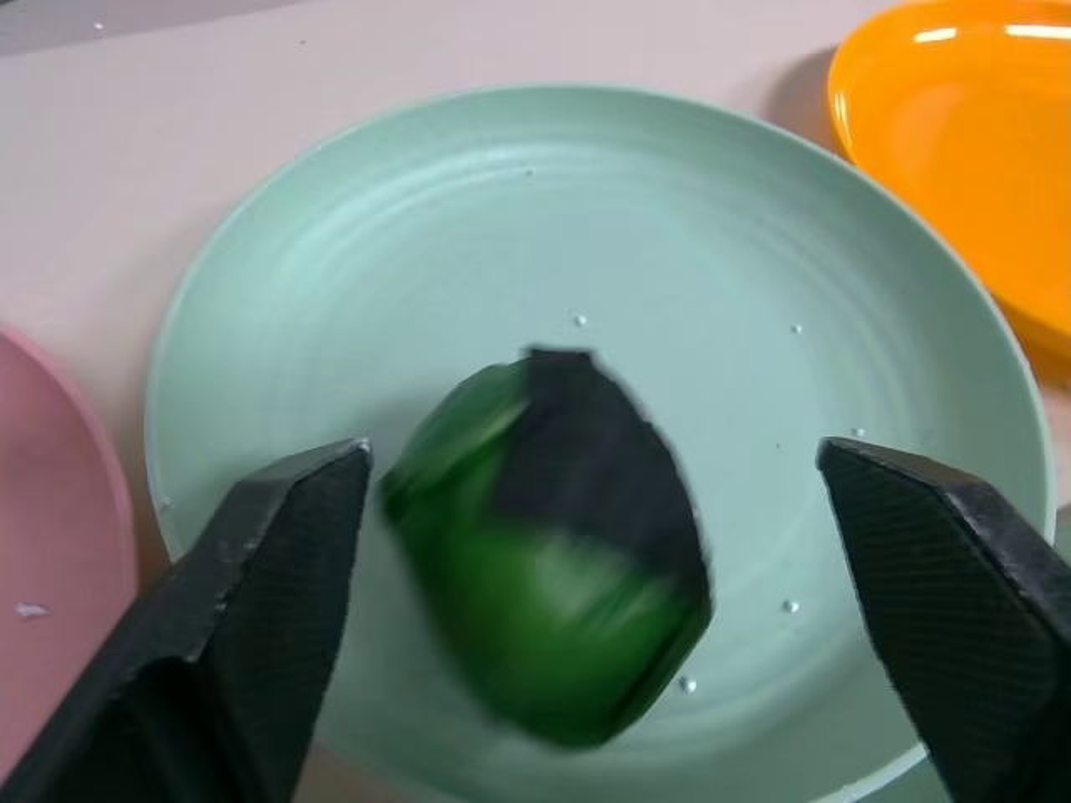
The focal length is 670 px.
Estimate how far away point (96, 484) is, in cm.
13.0
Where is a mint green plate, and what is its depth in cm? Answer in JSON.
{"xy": [778, 310], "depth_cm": 18.2}
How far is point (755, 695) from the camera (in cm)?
12.3
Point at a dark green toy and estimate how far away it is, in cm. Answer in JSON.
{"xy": [538, 506], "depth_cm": 9.5}
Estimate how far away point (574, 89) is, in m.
0.200
